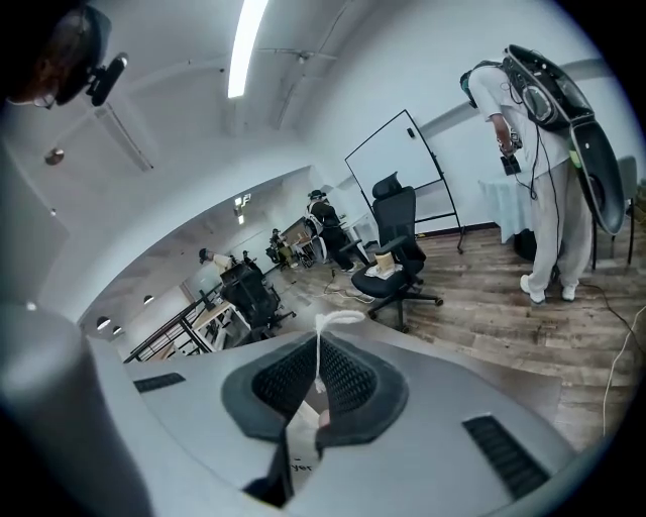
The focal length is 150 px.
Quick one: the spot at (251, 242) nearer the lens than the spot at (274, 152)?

Nope.

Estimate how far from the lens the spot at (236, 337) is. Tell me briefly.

About 2.46 meters from the camera.

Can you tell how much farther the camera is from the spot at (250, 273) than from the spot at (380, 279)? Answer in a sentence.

It's 0.55 meters deeper.

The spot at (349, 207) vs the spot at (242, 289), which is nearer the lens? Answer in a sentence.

The spot at (242, 289) sits closer.

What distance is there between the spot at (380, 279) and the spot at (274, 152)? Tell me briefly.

approx 2.80 meters

